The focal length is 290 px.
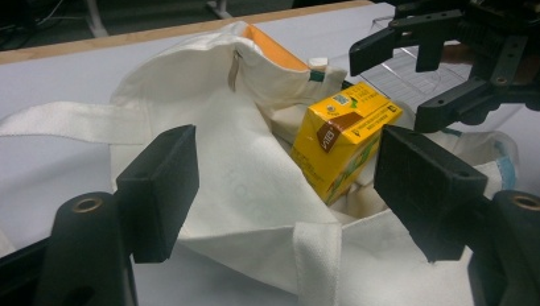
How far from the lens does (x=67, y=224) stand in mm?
61

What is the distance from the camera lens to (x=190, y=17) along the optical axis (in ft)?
5.986

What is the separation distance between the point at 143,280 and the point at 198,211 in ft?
0.222

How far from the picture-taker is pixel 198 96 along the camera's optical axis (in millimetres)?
235

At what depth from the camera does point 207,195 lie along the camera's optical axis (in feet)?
0.647

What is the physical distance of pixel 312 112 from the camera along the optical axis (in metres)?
0.186

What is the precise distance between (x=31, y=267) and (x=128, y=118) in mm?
153

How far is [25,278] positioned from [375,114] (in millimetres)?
191

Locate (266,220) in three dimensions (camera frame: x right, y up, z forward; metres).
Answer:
(-0.003, -0.043, 0.183)

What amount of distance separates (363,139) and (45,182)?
10.10 inches

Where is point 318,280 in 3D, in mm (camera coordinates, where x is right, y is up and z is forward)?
(23, -60, 135)

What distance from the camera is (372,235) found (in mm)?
160

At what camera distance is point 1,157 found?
247 millimetres

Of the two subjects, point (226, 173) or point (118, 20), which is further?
point (118, 20)

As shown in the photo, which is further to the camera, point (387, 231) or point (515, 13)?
point (515, 13)

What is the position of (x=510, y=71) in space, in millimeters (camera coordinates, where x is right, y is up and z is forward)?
(140, 47, 166)

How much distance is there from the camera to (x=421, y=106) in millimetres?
166

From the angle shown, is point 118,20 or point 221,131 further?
point 118,20

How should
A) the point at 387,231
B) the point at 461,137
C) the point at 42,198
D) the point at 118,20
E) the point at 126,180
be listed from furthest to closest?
the point at 118,20 > the point at 461,137 > the point at 42,198 > the point at 387,231 > the point at 126,180

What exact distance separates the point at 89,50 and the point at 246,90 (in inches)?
11.49

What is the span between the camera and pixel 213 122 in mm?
218

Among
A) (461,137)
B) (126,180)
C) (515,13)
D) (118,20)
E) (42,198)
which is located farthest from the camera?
(118,20)

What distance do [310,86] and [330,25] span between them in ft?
1.168
